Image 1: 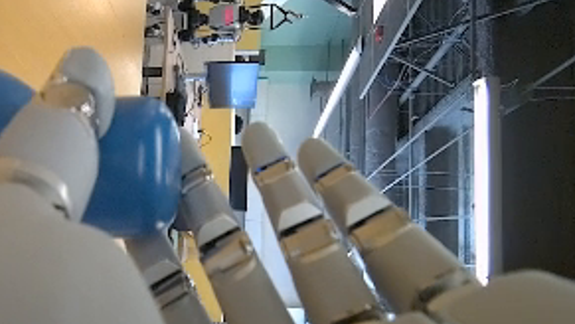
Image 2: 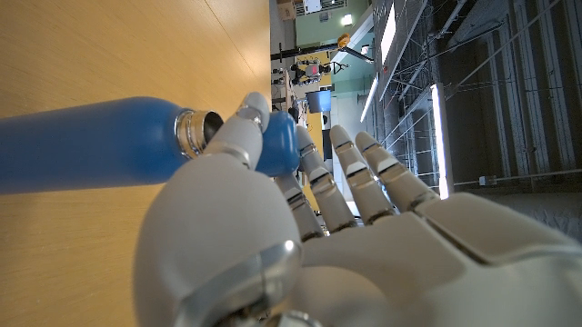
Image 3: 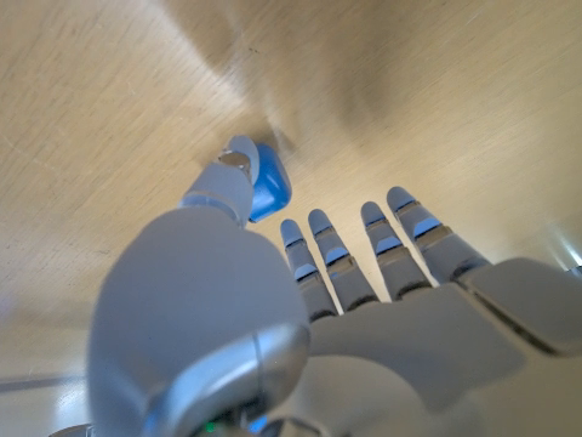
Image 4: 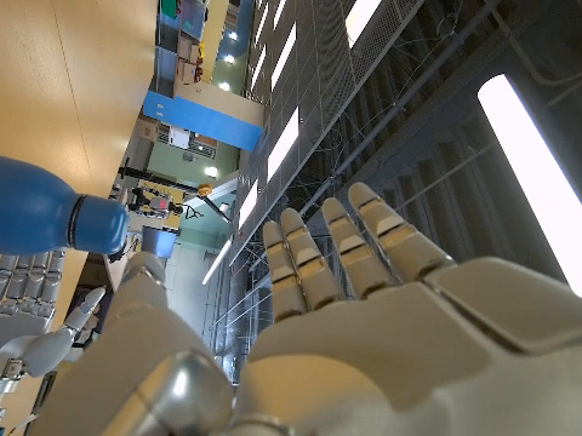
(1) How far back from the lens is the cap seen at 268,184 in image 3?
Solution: Judging by eye, the cap seen at 268,184 in image 3 is 0.17 m from the camera.
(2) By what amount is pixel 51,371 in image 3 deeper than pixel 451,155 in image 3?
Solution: The depth of pixel 51,371 in image 3 exceeds that of pixel 451,155 in image 3 by 0.19 m.
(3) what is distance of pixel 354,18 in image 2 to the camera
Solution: In camera coordinates, pixel 354,18 in image 2 has a depth of 5.77 m.
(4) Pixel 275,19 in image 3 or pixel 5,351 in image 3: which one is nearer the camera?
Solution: Checking pixel 275,19 in image 3 against pixel 5,351 in image 3, the one with less depth is pixel 275,19 in image 3.
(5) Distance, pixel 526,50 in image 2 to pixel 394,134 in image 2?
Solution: The segment joining pixel 526,50 in image 2 and pixel 394,134 in image 2 has a length of 2.87 m.
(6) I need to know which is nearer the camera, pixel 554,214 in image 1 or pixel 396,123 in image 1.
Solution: Out of pixel 554,214 in image 1 and pixel 396,123 in image 1, closest to the camera is pixel 554,214 in image 1.
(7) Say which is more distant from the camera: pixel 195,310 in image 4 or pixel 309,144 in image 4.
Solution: Of pixel 195,310 in image 4 and pixel 309,144 in image 4, the one with the larger depth is pixel 195,310 in image 4.
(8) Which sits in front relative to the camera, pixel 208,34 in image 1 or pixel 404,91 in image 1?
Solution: From the camera's viewpoint, the closer of pixel 208,34 in image 1 and pixel 404,91 in image 1 is pixel 208,34 in image 1.
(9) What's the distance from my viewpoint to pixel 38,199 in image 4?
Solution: Pixel 38,199 in image 4 sits 0.18 m from the camera.
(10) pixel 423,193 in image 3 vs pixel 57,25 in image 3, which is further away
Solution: Out of pixel 423,193 in image 3 and pixel 57,25 in image 3, the one further from the camera is pixel 423,193 in image 3.
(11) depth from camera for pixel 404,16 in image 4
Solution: The distance from the camera to pixel 404,16 in image 4 is 2.73 m.
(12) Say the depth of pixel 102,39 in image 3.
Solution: The camera sees pixel 102,39 in image 3 at a depth of 0.12 m.
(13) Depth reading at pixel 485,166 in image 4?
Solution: Judging by eye, pixel 485,166 in image 4 is 3.13 m from the camera.
